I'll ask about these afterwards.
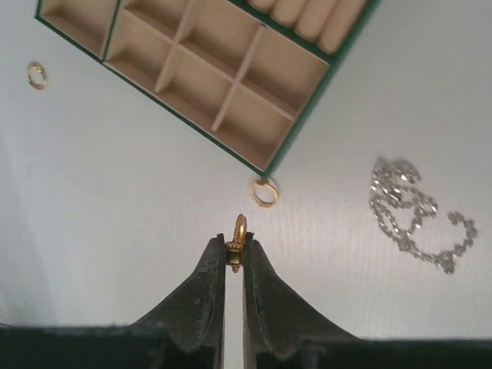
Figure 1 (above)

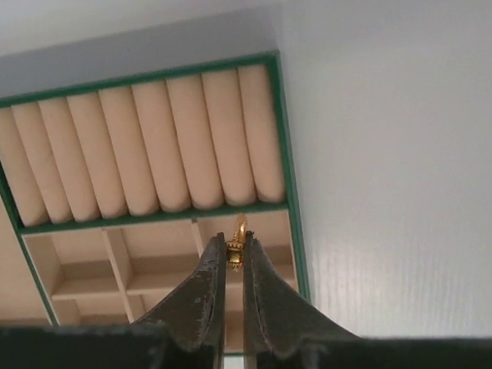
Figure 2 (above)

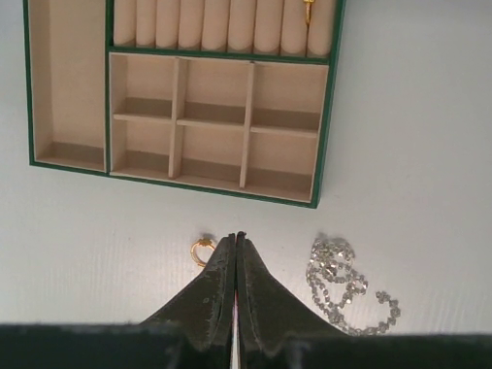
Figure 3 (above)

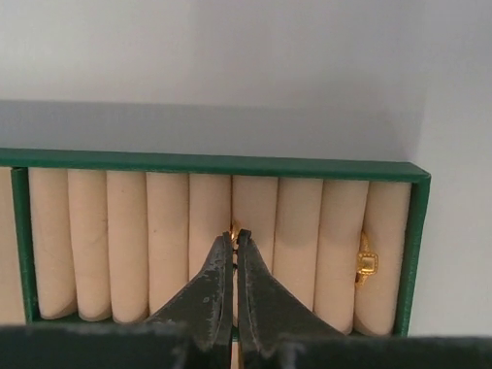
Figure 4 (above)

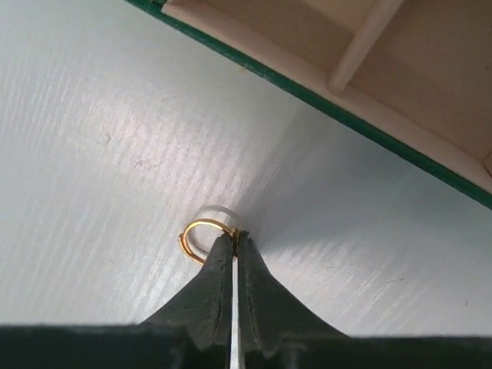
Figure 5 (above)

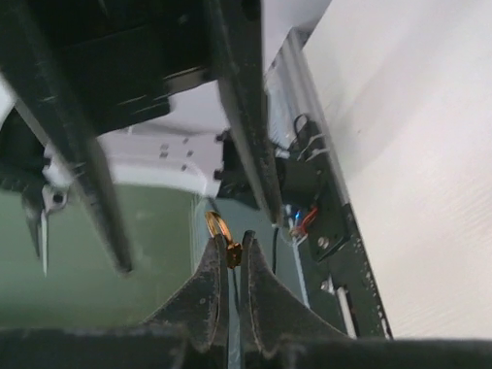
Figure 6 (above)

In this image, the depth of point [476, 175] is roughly 353 mm.
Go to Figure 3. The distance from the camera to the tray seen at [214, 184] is 281 mm.
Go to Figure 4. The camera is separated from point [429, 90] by 159 mm.
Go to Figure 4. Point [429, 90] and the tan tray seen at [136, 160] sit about 112 mm from each other.
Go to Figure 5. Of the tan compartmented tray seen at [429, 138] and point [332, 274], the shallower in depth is the tan compartmented tray seen at [429, 138].
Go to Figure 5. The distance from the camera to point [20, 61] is 140 mm.
